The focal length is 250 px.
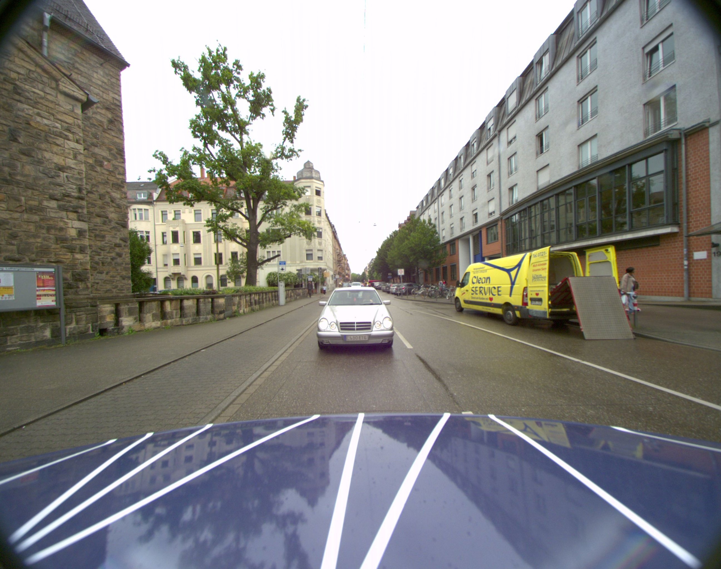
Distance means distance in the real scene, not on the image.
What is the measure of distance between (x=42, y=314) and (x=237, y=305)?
6281 mm

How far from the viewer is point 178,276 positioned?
4149 cm

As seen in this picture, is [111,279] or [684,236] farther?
[684,236]

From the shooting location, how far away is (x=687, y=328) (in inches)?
287

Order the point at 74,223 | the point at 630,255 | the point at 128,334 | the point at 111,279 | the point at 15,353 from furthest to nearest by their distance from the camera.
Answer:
the point at 630,255
the point at 111,279
the point at 128,334
the point at 74,223
the point at 15,353

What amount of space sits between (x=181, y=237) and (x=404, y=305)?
3986 cm

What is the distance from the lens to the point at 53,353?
623 centimetres

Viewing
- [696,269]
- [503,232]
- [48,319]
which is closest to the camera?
[48,319]

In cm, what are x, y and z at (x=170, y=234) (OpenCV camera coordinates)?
(-3064, -838, 4045)

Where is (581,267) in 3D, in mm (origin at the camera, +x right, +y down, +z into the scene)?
(6933, -626, 7991)

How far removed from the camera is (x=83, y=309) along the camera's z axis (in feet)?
22.6

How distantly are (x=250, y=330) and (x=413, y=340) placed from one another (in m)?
5.87

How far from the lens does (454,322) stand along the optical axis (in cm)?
1037

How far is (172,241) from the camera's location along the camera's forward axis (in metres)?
40.7

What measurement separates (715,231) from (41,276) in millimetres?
22225

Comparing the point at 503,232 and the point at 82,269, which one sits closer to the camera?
the point at 82,269

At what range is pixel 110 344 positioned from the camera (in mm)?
7017

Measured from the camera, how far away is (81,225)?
6.95 m

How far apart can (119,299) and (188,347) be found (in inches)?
246

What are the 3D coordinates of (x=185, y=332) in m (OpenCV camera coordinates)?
(-6.14, 1.57, 8.82)

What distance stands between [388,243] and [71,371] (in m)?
57.9

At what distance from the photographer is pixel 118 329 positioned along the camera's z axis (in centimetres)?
758

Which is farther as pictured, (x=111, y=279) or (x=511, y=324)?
(x=111, y=279)
